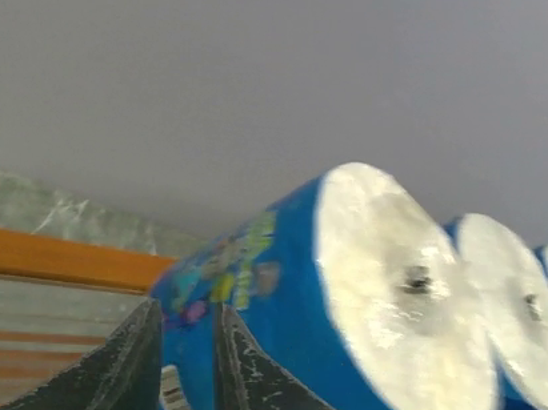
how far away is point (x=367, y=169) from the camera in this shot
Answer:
227mm.
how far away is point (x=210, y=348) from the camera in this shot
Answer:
198mm.
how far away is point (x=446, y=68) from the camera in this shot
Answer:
554mm.
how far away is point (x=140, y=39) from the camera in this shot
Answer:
470mm.
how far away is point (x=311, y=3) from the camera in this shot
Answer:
469mm.
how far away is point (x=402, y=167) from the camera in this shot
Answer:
678mm.
